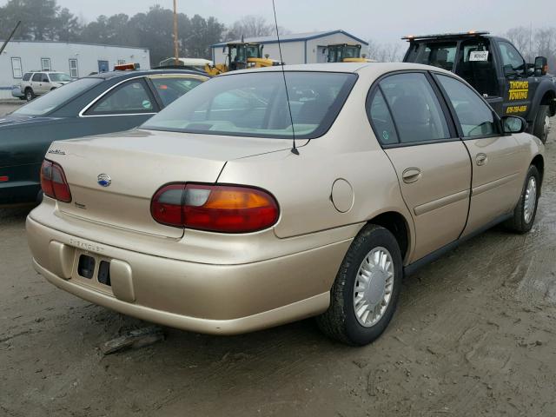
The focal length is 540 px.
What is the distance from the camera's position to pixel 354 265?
2678 millimetres

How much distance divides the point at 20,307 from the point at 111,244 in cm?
147

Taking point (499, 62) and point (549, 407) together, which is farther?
point (499, 62)

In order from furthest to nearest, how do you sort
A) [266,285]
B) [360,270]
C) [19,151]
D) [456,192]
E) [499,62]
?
[499,62] → [19,151] → [456,192] → [360,270] → [266,285]

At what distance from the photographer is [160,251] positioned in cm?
231

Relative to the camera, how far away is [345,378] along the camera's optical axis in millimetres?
2650

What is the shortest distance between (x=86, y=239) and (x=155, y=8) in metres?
64.6

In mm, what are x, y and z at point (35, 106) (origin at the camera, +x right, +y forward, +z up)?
(-2605, 5777, 1095)

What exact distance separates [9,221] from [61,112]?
4.19 feet

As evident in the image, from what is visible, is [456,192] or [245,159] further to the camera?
[456,192]

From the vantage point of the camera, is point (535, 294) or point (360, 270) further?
point (535, 294)

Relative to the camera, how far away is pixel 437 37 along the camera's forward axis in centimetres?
876

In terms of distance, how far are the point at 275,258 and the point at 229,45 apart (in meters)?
27.5

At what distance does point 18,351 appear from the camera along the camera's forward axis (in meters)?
2.92

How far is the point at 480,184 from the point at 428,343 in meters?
1.35

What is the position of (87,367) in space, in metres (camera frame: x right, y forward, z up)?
(-0.98, 2.76, -0.81)

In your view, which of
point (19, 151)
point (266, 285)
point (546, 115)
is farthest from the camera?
point (546, 115)

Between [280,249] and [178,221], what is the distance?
450 millimetres

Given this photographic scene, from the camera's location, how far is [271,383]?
261 centimetres

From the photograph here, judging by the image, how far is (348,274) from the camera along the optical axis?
8.74 ft

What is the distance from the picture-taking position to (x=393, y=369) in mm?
2725

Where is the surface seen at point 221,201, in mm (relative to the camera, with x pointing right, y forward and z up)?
(-235, 2227, 31)

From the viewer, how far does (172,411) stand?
94.6 inches
